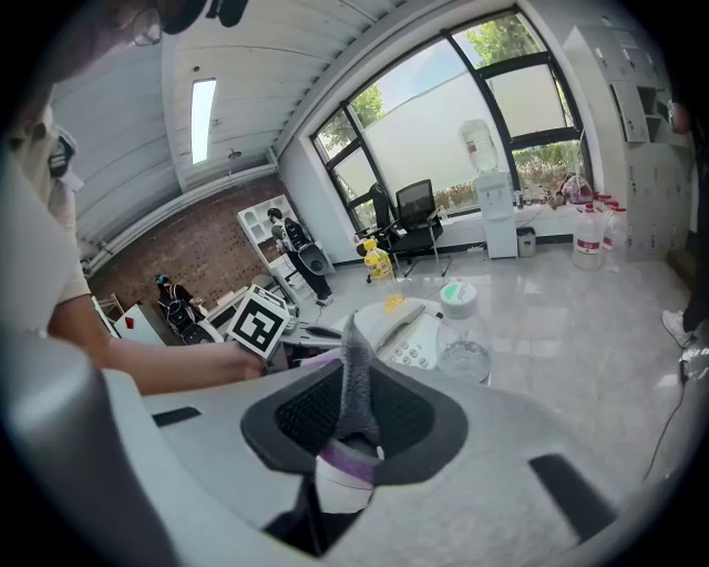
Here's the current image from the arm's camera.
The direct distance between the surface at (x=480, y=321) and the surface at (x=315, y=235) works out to 3.8 metres.
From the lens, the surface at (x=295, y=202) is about 3.4 metres away.
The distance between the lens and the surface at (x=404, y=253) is 2.4 metres.
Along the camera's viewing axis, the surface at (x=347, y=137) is 2.2 metres out.
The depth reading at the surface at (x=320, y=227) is 3.4 metres.
